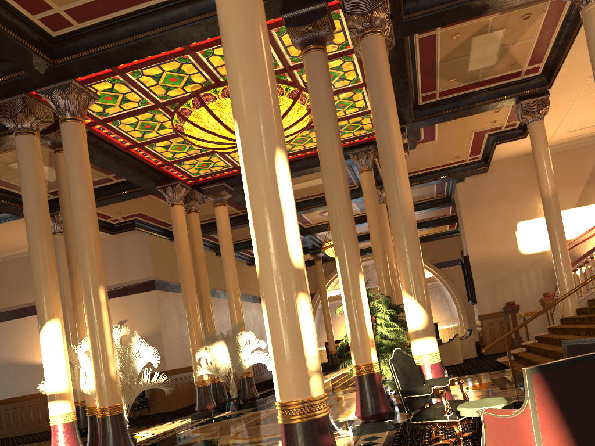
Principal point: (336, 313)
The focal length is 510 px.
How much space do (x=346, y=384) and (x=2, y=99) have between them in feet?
34.2

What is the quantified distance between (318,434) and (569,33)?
9258 millimetres

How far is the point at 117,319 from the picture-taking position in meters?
16.8

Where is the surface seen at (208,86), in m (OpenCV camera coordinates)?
(-2.33, -4.02, 8.94)

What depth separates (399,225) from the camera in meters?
6.75

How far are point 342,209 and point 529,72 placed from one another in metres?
6.58

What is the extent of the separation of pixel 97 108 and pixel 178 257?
417 cm

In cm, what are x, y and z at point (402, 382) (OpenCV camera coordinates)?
(67, 71, 511)

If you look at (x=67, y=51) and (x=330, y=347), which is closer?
(x=67, y=51)

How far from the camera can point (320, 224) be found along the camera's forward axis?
20.8 metres

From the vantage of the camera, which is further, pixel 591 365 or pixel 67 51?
pixel 67 51

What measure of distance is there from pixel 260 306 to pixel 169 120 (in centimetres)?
1682

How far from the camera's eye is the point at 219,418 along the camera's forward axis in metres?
11.7

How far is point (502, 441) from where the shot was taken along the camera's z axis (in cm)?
333

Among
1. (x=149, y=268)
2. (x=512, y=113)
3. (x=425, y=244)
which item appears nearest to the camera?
(x=512, y=113)

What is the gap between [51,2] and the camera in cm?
647

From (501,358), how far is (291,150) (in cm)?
739

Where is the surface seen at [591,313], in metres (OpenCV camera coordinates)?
(5.06, 0.01, 10.07)

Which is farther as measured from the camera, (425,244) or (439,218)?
(425,244)

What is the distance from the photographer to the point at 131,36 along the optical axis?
7.05 meters

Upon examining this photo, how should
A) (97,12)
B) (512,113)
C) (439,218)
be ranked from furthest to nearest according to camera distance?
(439,218), (512,113), (97,12)

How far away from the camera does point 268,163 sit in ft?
11.6

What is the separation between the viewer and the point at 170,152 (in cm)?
1148
